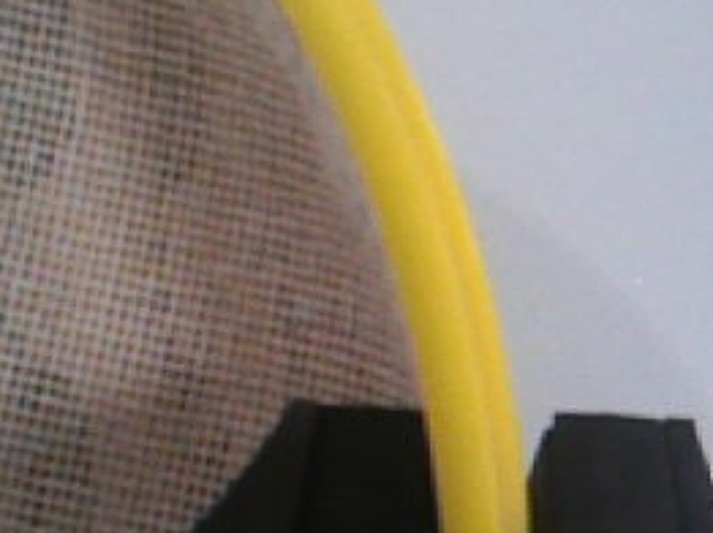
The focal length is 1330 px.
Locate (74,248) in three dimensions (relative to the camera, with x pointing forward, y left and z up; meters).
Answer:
(0.150, 0.031, 0.002)

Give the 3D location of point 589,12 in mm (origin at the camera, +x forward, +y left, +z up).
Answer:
(240, -43, 47)

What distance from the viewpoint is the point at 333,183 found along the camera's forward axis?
141 mm

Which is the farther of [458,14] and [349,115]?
[458,14]

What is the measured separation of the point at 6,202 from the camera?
5.93 inches

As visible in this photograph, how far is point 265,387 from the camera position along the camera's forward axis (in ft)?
0.482

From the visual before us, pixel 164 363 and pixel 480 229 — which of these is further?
pixel 480 229

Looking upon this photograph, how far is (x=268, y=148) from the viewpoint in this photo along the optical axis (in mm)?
143

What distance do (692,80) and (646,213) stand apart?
0.027m

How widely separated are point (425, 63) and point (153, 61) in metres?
0.098

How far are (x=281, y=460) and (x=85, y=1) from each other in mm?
64

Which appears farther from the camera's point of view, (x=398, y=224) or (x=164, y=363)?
(x=164, y=363)

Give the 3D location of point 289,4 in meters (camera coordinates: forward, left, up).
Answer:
(0.095, 0.005, 0.019)

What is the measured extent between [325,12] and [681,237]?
6.18 inches

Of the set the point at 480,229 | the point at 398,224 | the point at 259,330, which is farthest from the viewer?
the point at 480,229

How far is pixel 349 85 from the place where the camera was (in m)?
0.094

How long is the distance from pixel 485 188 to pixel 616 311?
0.032 metres

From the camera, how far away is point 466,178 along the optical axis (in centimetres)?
23.6

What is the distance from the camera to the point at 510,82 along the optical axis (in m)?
0.238

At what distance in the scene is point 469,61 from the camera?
9.36 inches

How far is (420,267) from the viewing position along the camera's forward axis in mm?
94

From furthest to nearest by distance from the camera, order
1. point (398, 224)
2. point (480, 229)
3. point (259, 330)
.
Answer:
point (480, 229) > point (259, 330) > point (398, 224)

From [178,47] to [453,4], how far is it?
0.340ft
